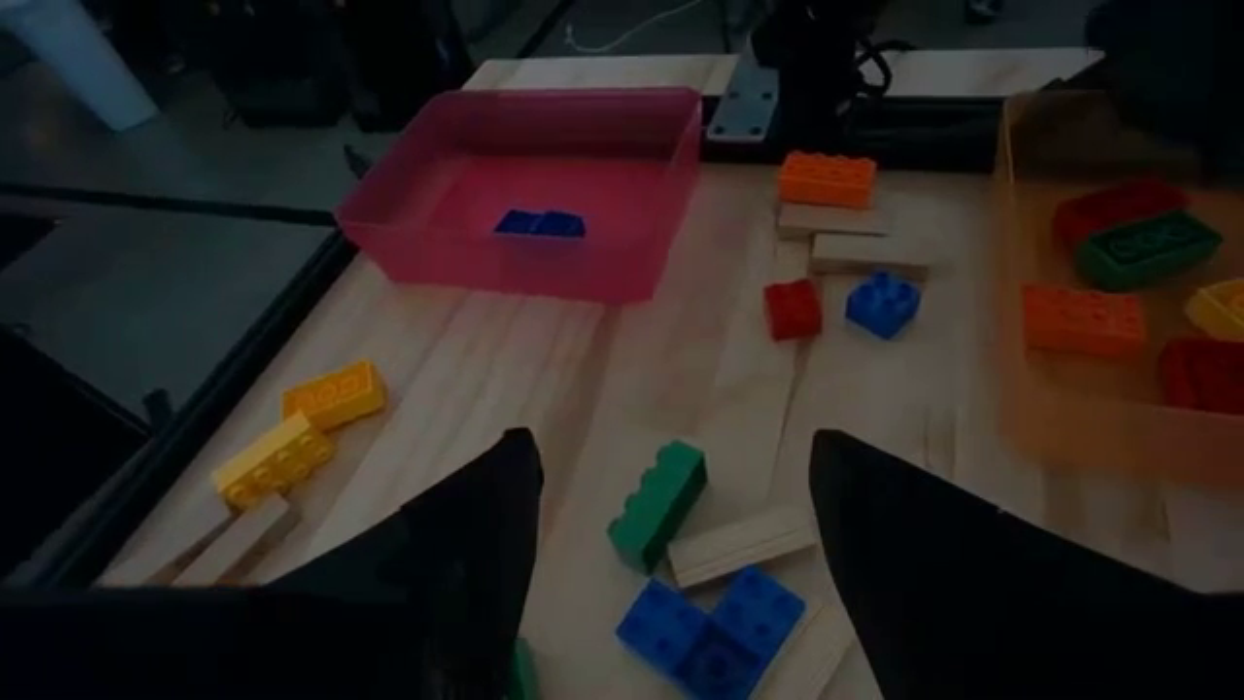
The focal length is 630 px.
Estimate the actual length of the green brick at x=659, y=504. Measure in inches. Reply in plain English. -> 2.6 inches end to end.
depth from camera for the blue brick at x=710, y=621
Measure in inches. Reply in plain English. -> That's 11.3 inches.
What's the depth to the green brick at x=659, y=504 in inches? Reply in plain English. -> Looks like 12.5 inches.
